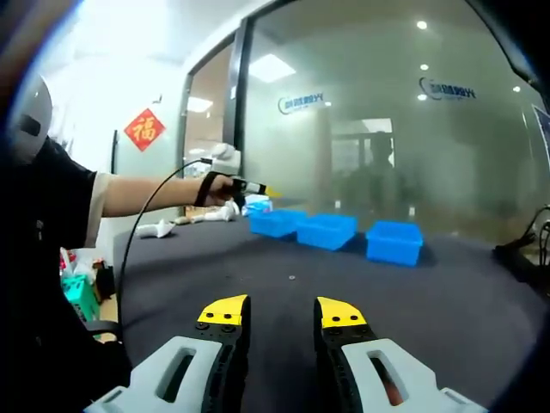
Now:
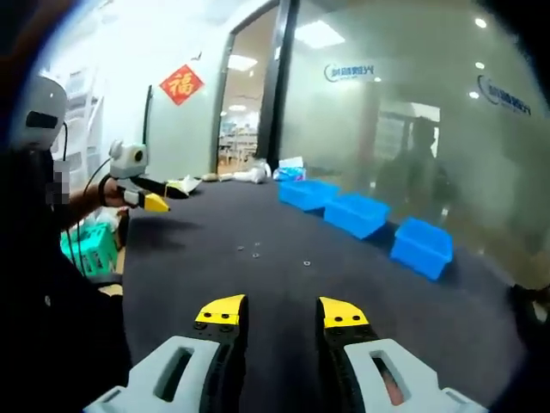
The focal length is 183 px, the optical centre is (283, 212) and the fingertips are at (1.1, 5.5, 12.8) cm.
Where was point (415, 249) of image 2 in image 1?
[388, 244]
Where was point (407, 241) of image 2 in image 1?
[379, 239]
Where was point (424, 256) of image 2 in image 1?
[397, 248]
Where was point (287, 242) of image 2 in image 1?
[268, 265]
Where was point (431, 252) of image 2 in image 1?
[404, 242]
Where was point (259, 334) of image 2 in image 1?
[258, 345]
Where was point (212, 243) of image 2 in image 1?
[198, 275]
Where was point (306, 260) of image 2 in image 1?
[291, 275]
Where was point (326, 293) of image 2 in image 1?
[322, 295]
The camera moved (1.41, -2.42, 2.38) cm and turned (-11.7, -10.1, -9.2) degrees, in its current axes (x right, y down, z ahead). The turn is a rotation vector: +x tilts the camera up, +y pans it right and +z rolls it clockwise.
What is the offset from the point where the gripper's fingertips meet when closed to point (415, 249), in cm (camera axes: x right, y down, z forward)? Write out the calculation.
Same point in image 1: (388, 244)
Lens distortion: large, but it mostly cancels out here
With the camera's turn undone = (388, 244) rotated by (11.7, 10.1, 9.2) degrees = (428, 229)
Shift in y = 229 - 249 = -20 px
Pixels from centre = 229 - 212 = 17 px
Depth = (focal length * move down - pixels from centre * move ahead) / shift = (183 * (-2.42) - 17 * 2.38) / (-20) = (-442.86 - 40.46) / (-20) = -483.32 / (-20) = 24.2 cm
Right of the camera: about 22.1 cm
Down from the camera: about 6.2 cm
From the fingertips = (right, down, depth) - fingertips = (22.1, 6.2, 24.2) - (1.1, 5.5, 12.8) = (21.0, 0.7, 11.4) cm
Is that point where the fingertips would close? no
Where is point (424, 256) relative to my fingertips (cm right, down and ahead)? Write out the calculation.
Same point in image 1: (397, 248)
Lens distortion: large, but it mostly cancels out here
With the camera's turn undone = (397, 248) rotated by (11.7, 10.1, 9.2) degrees = (438, 235)
Shift in y = 235 - 256 = -21 px
Pixels from centre = 235 - 212 = 23 px
Depth = (focal length * move down - pixels from centre * move ahead) / shift = (183 * (-2.42) - 23 * 2.38) / (-21) = (-442.86 - 54.74) / (-21) = -497.6 / (-21) = 23.7 cm
Right of the camera: about 24.1 cm
Down from the camera: about 7.6 cm
From the fingertips = (right, down, depth) - fingertips = (24.1, 7.6, 23.7) - (1.1, 5.5, 12.8) = (23.0, 2.1, 10.9) cm
Is that point where the fingertips would close? no
